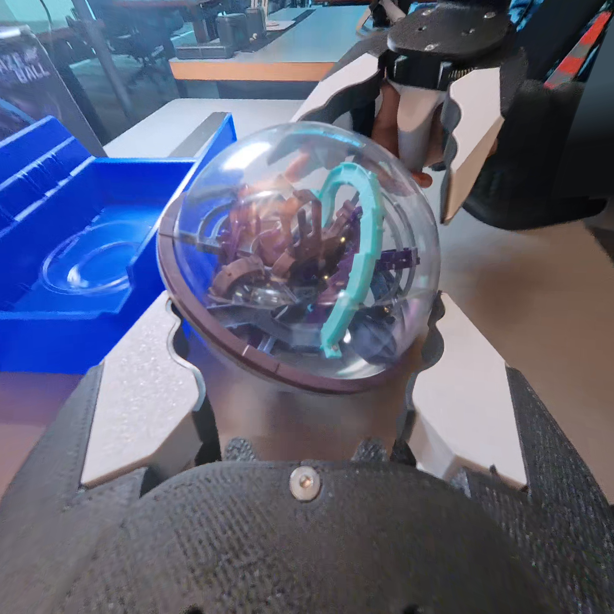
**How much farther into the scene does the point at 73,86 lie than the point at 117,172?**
1309 millimeters

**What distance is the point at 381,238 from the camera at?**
111 millimeters

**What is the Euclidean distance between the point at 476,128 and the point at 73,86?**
2563 millimeters

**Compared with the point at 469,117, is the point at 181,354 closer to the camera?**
Yes

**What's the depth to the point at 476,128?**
137 millimeters

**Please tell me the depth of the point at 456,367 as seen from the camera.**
81 millimeters

